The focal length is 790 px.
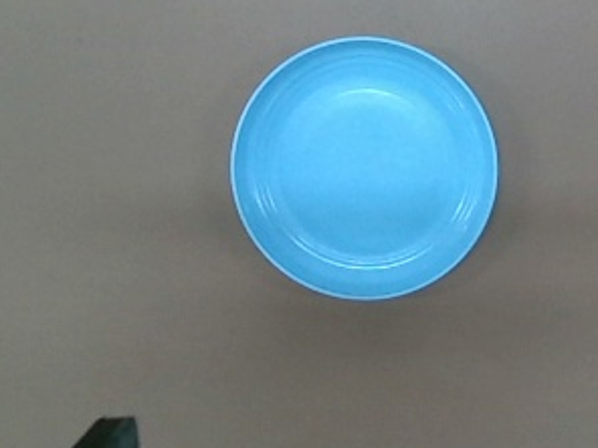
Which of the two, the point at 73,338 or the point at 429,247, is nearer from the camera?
the point at 429,247

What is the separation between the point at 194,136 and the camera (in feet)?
2.027

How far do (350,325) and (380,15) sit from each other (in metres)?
0.245

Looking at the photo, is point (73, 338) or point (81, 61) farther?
point (73, 338)

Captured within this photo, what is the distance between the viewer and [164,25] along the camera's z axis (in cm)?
60.2

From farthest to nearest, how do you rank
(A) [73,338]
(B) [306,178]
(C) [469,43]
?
(A) [73,338]
(B) [306,178]
(C) [469,43]

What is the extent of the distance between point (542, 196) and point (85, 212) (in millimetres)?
356

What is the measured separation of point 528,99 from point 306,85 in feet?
0.554

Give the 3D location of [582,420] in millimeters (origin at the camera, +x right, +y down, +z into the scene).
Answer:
(229, 160, 624)

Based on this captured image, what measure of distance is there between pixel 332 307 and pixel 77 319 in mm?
203

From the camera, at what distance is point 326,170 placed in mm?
603

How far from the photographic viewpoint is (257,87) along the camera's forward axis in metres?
0.602

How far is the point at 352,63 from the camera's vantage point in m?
0.578

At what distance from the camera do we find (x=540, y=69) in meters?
0.566

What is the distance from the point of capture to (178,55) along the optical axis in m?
0.605

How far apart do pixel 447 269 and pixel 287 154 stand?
5.87 inches

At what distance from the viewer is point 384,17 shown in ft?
1.888

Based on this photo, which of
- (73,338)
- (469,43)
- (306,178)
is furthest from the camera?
(73,338)

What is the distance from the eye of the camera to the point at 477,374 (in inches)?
24.73

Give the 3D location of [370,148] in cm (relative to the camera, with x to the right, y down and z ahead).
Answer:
(5.5, -5.8, 59.5)

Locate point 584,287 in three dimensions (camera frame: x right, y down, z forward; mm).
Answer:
(225, 51, 599)

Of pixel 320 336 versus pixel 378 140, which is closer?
pixel 378 140
